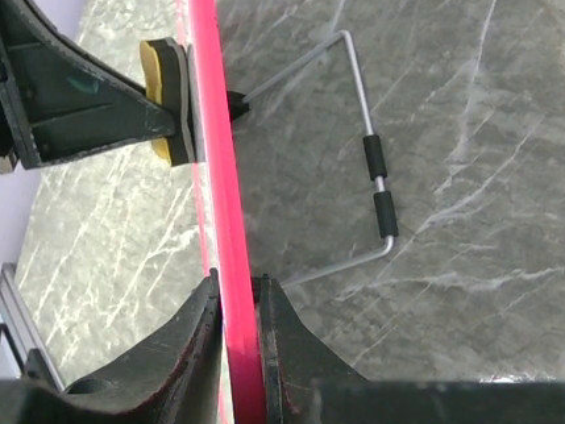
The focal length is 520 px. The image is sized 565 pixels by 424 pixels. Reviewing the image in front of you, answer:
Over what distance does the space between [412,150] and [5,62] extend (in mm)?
217

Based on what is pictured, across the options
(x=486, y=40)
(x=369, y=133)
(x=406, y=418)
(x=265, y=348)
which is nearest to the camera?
(x=406, y=418)

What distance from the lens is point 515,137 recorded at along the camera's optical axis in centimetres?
25.6

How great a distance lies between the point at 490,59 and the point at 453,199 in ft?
0.241

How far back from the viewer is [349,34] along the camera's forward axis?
33.9 cm

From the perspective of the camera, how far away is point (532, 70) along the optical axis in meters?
0.254

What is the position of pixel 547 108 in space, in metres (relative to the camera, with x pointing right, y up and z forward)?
(0.124, 0.048, 0.247)

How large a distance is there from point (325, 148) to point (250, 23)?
0.143 metres

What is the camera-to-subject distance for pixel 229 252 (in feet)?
0.355

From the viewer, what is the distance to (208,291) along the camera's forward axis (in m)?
0.128

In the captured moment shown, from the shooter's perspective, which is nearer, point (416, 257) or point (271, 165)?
point (416, 257)

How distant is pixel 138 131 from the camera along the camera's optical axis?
0.297 m

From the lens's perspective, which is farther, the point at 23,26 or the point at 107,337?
the point at 107,337

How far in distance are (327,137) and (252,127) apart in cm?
7.9

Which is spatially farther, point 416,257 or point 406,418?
point 416,257

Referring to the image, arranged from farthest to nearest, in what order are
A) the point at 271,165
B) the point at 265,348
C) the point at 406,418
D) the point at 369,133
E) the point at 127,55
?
1. the point at 127,55
2. the point at 271,165
3. the point at 369,133
4. the point at 265,348
5. the point at 406,418

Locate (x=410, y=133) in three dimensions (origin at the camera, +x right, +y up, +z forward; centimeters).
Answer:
(7.2, 4.4, 29.9)

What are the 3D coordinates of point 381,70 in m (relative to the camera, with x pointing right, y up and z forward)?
(0.060, 0.086, 0.319)

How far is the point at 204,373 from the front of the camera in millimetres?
98

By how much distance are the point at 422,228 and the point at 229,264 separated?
0.653ft

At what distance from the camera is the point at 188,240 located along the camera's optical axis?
0.443m

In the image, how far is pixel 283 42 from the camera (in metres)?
0.385

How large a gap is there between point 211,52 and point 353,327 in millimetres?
224
